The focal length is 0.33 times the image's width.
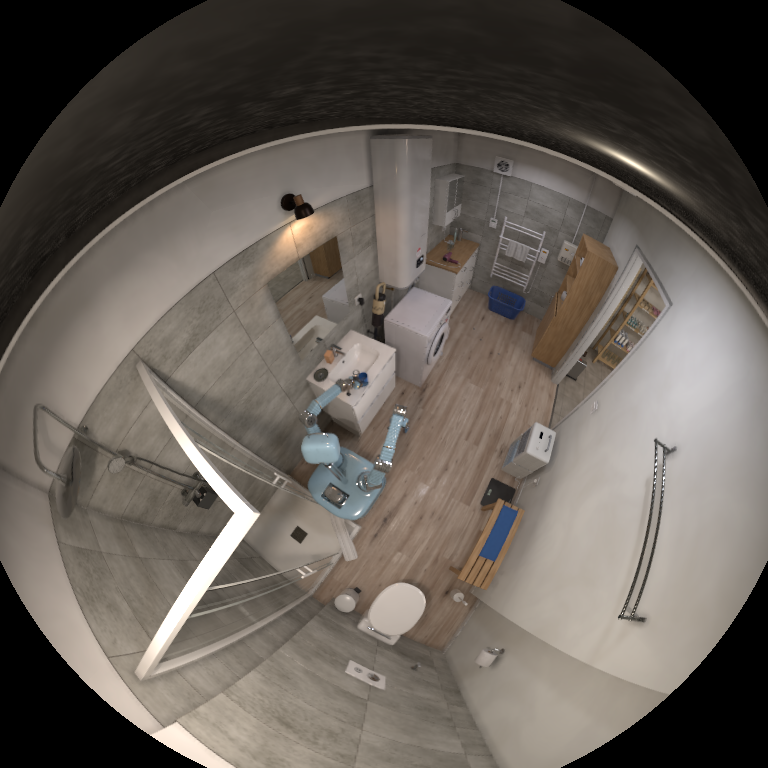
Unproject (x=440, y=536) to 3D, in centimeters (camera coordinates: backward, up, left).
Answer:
(-199.8, -139.1, -51.5)

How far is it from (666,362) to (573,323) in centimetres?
179.8

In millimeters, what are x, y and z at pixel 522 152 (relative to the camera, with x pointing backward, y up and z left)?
(-1768, 2703, -1617)

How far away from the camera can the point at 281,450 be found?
2057 mm

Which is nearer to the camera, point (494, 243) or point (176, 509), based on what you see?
point (176, 509)

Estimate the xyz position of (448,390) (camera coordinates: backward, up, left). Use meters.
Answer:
(-2.829, -0.074, -0.732)

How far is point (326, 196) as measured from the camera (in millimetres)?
1222

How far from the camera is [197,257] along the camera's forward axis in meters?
0.793

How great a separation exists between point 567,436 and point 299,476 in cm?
250.8

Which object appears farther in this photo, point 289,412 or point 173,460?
point 289,412

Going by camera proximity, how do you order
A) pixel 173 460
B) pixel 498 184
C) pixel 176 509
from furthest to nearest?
pixel 498 184, pixel 176 509, pixel 173 460

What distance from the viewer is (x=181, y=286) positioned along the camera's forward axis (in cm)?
79.1

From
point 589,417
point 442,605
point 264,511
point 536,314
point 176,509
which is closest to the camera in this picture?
point 176,509

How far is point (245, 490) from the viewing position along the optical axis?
1.777 meters

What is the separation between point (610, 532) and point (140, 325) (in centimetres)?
222.0

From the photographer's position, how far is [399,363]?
271.5 cm

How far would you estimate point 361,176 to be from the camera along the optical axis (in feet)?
4.400

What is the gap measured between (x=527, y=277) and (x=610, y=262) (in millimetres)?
1605

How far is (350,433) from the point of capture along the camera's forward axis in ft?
8.516

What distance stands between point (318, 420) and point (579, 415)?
2375 millimetres

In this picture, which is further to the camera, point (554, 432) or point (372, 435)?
point (372, 435)

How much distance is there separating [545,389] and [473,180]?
286.7 centimetres

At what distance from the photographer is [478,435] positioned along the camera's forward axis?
2518 millimetres
